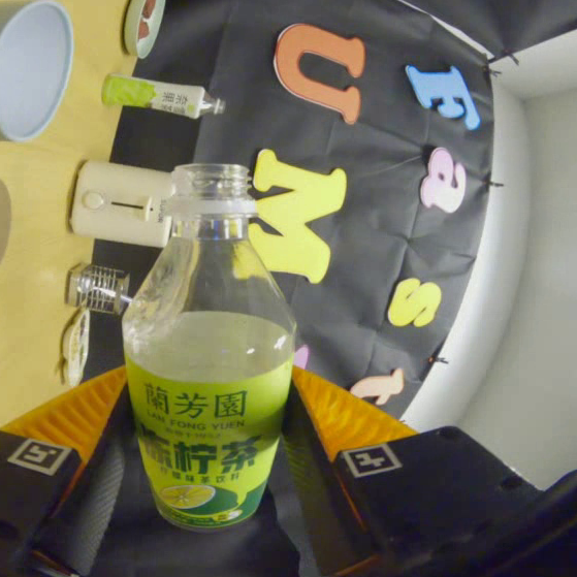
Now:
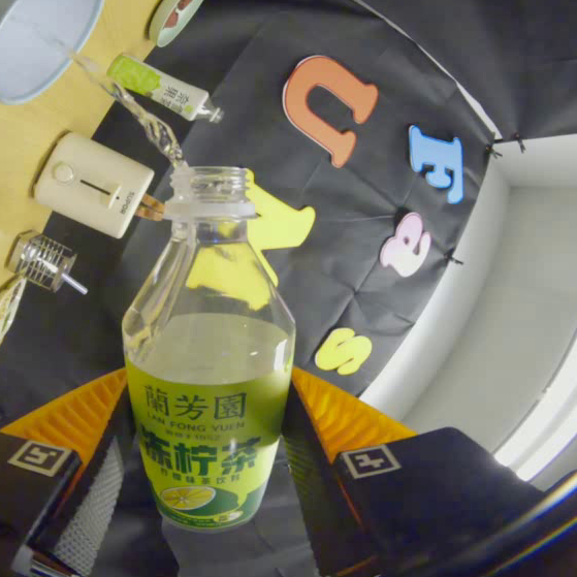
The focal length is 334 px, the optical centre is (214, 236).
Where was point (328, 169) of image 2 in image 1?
[344, 128]
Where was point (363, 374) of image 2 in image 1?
[440, 321]
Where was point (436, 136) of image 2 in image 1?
[433, 70]
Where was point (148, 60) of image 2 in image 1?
[135, 73]
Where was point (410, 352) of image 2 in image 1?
[481, 287]
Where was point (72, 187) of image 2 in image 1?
[106, 211]
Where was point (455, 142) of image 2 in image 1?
[453, 71]
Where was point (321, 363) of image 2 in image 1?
[395, 320]
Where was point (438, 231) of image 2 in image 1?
[468, 159]
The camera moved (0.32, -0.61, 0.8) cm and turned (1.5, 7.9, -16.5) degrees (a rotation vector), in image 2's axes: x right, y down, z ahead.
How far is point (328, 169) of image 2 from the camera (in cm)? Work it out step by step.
Match in image 1: (344, 128)
Lens distortion: too large to triangulate
Depth ≈ 90.0 cm
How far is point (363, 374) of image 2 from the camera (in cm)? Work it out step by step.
Match in image 1: (440, 321)
Lens distortion: too large to triangulate
Depth ≈ 117.3 cm
